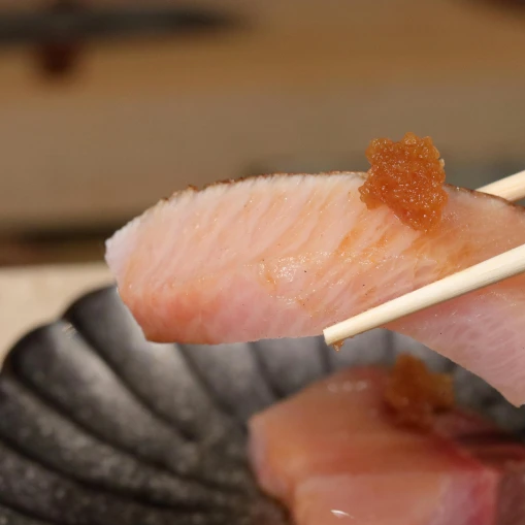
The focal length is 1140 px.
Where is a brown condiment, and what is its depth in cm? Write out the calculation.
Location: (406, 179)
Edge pixels: (381, 139), (434, 226)
Apparent size = sqrt((434 - 381)**2 + (226 - 139)**2) = 102 px
Actual size ~ 1.4 cm
Depth = focal length * actual size / apparent size = 1140 * 1.4 / 102 = 15.6 cm
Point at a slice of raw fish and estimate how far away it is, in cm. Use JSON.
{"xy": [354, 272], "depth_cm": 15.8}
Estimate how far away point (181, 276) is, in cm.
16.4
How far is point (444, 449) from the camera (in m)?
0.190
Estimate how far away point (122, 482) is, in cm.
19.2
